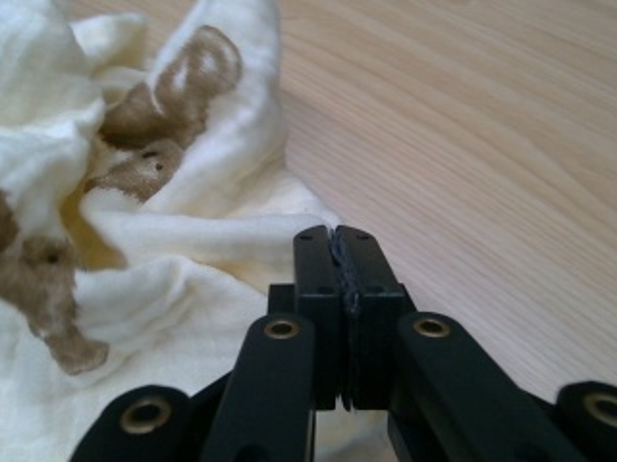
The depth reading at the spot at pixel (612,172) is 6 inches.
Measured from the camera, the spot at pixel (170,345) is 4 inches away.
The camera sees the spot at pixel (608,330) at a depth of 5 inches.
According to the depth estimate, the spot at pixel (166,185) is 5 inches from the camera.
